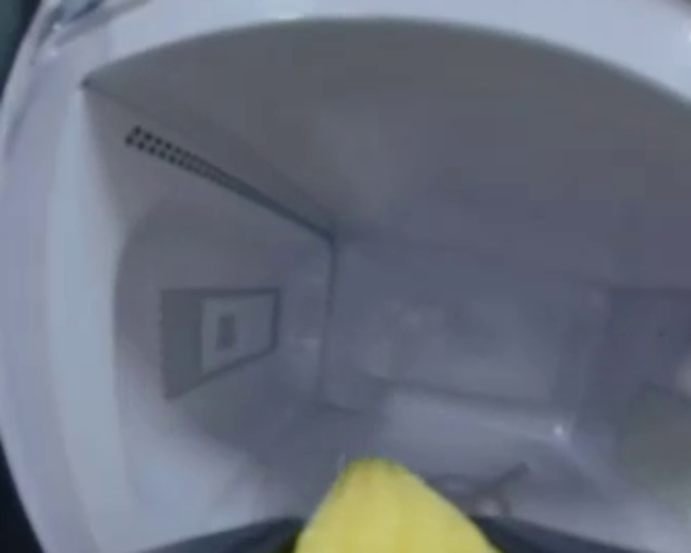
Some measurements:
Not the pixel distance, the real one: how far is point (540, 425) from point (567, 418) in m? 0.033 meters
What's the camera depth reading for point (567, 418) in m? 0.259 meters
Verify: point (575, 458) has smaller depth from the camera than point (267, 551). no
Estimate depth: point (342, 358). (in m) 0.307 meters
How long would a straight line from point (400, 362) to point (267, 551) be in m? 0.243 meters
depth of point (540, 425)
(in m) 0.264 meters
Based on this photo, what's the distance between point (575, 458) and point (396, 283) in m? 0.248 meters
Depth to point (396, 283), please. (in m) 0.302 meters
